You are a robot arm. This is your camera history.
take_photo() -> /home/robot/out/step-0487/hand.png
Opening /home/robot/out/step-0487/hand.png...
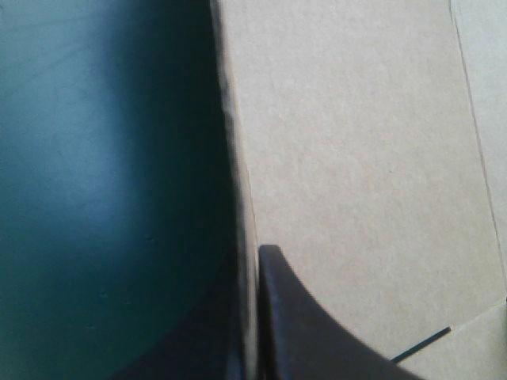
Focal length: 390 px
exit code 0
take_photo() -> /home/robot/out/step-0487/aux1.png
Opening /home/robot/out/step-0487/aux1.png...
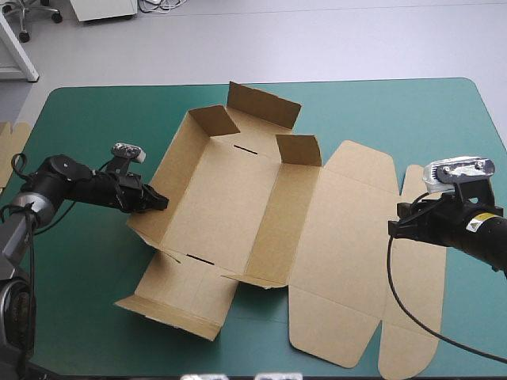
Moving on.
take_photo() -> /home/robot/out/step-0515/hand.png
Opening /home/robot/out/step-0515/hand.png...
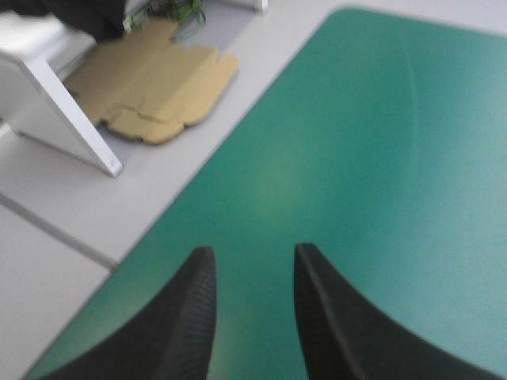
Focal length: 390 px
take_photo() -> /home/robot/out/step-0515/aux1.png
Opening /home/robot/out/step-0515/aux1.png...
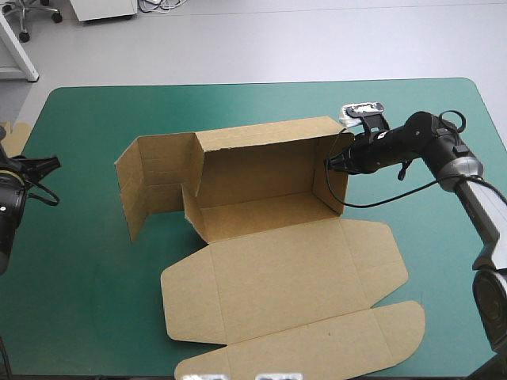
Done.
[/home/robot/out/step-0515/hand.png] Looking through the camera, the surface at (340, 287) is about 3.5 in away.
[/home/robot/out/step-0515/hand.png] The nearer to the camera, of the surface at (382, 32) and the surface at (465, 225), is the surface at (465, 225).
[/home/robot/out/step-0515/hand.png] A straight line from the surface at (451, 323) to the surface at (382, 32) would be 12.8 in long.
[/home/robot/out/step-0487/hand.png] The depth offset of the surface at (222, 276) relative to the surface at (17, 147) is -2.6 in.
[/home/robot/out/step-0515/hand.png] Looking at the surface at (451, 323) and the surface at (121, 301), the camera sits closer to the surface at (451, 323).
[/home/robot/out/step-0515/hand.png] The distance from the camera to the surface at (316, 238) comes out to 13.0 in.
